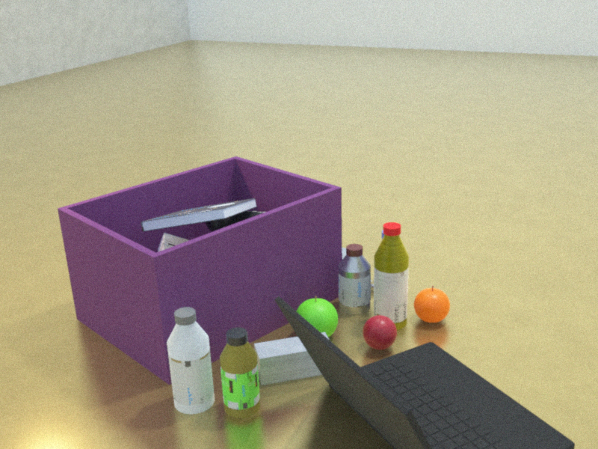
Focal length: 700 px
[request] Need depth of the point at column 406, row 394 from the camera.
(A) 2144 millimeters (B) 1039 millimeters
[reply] B
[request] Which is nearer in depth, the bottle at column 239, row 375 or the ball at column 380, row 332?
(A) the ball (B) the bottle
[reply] B
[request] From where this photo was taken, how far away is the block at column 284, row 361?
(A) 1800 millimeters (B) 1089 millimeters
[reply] B
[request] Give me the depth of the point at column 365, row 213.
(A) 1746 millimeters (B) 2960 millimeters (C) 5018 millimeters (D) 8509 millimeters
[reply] A
